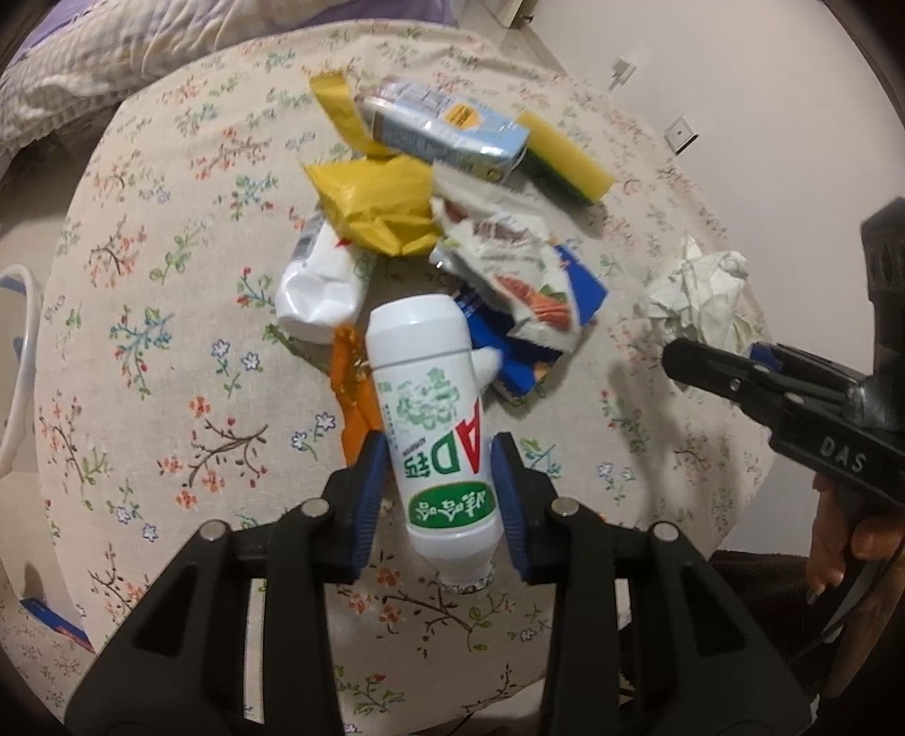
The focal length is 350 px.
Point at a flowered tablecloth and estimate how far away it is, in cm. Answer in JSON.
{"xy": [169, 339], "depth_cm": 13.7}
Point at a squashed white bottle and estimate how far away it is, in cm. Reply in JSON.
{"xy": [320, 283], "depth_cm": 13.7}
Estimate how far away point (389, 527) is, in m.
0.140
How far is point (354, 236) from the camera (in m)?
0.136
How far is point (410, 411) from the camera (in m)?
0.108
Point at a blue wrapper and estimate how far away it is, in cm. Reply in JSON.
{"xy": [577, 289], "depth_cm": 17.7}
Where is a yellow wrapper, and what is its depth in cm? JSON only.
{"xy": [376, 204], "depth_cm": 14.1}
